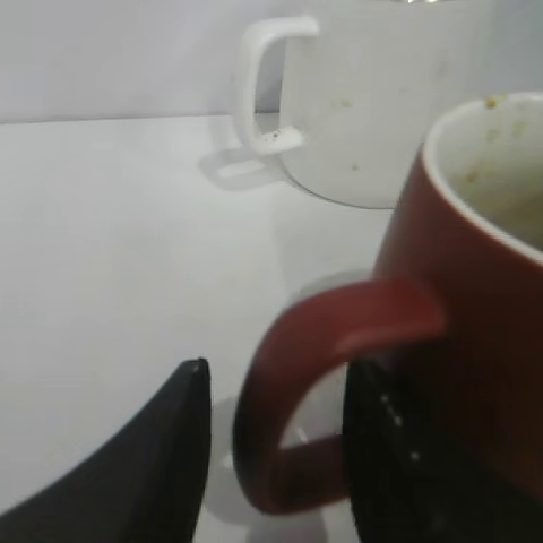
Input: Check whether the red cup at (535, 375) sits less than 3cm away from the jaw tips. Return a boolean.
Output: False
